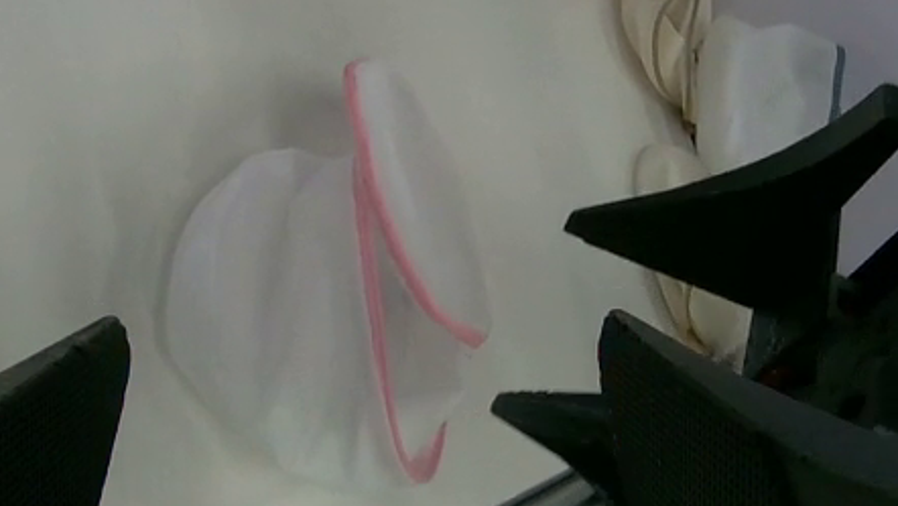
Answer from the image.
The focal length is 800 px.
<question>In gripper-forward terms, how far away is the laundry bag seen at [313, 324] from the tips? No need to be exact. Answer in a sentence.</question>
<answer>The axial distance from the jaws to the laundry bag is 4 inches.</answer>
